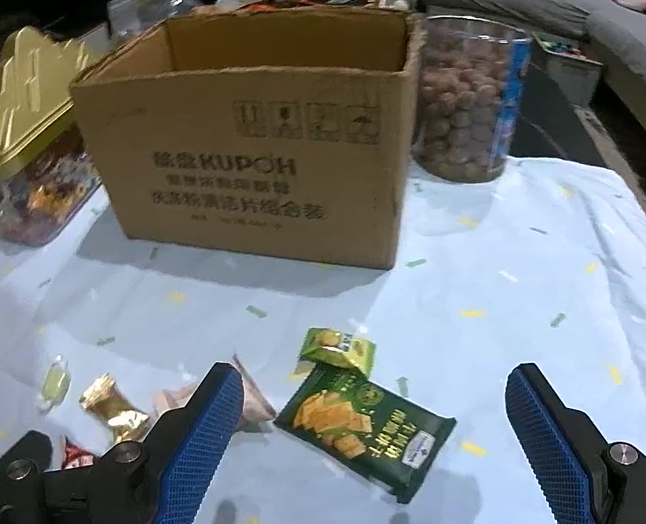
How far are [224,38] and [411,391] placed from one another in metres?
0.324

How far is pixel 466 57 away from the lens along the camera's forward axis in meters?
0.292

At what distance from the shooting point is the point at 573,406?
20.7 centimetres

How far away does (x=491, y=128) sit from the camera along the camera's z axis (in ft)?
1.073

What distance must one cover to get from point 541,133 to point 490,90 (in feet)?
0.616

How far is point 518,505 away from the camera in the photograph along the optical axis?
17.4cm

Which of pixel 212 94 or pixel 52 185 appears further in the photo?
pixel 52 185

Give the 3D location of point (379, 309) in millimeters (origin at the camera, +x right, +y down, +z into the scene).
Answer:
(37, 32, 274)

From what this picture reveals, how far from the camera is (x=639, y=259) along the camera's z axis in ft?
0.904

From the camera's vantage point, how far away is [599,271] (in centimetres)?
27.7

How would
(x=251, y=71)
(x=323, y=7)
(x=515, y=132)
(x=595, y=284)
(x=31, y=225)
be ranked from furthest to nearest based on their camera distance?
(x=515, y=132) → (x=31, y=225) → (x=323, y=7) → (x=595, y=284) → (x=251, y=71)

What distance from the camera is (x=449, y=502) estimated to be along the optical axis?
0.597ft

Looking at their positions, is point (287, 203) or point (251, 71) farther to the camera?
point (287, 203)

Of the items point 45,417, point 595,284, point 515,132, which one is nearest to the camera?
point 45,417

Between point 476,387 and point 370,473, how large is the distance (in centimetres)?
8.3

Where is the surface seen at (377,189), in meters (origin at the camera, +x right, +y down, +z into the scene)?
(0.032, -0.043, 0.242)

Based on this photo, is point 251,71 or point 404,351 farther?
point 404,351

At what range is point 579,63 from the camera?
4.042 feet

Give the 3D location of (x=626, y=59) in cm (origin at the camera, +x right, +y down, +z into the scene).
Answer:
(98.8, -68.4, 98.7)

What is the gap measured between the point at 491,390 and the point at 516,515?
79mm

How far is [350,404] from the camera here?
219 mm
